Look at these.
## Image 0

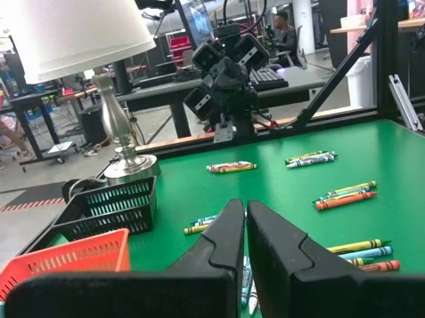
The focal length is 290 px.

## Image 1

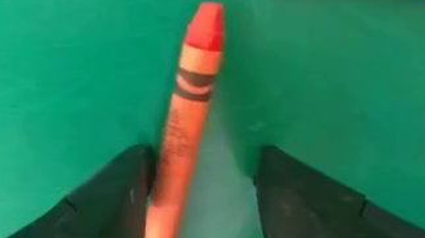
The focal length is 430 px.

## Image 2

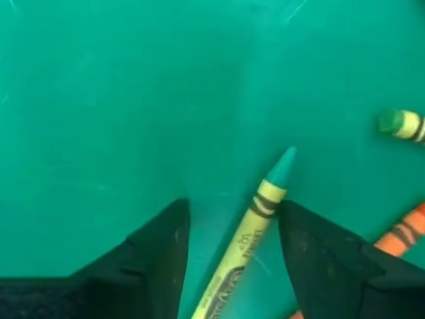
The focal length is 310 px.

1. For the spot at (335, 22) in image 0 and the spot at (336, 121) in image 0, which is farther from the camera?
The spot at (335, 22) in image 0 is deeper.
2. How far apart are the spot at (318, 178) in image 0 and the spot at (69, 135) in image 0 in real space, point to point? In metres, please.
My estimate is 5.23 metres.
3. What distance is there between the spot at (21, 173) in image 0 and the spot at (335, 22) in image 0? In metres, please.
About 4.98 metres.
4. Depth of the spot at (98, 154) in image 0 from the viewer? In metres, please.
The depth is 4.27 metres.
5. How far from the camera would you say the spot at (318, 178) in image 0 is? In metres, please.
Roughly 0.51 metres from the viewpoint.
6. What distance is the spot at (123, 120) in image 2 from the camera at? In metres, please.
Roughly 0.10 metres from the viewpoint.
